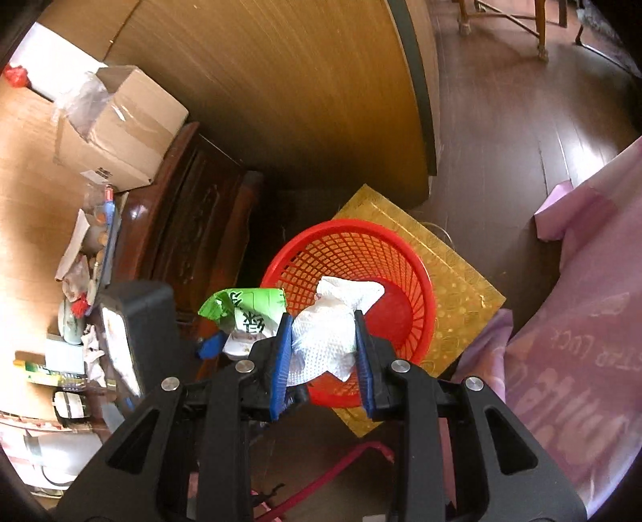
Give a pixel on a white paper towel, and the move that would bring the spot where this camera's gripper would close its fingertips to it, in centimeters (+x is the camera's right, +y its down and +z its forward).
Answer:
(329, 329), offset (0.2, -0.5, -2.6)

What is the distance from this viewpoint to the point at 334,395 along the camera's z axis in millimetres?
233

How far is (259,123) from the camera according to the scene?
455 mm

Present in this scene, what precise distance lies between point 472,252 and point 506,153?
32.9 cm

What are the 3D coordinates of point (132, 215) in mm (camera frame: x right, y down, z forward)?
(-402, -90, 403)

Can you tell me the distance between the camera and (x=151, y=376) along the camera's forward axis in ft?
0.279

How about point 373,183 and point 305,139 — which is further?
point 373,183

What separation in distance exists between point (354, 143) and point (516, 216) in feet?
1.439

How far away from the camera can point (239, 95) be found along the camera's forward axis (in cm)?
37.4

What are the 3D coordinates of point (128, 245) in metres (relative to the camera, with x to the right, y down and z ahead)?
(-0.379, -0.023, 0.374)

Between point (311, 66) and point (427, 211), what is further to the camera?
point (427, 211)

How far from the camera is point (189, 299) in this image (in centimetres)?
45.9

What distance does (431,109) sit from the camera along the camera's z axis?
12.73 inches

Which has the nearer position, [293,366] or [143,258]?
[293,366]

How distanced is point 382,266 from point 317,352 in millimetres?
277

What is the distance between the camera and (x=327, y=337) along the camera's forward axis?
0.102 meters

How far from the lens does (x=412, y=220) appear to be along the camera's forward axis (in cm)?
43.4

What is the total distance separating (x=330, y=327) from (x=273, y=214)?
0.713m
